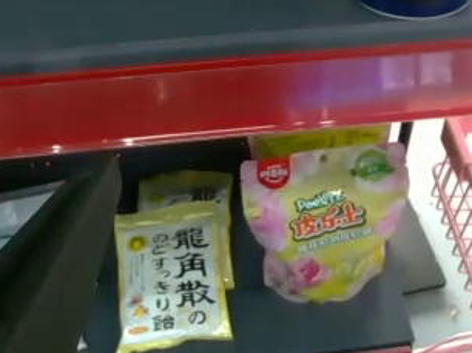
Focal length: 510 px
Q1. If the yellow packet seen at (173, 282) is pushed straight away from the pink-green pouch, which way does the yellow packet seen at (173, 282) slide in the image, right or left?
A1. left

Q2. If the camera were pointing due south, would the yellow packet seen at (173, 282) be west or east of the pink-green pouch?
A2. east

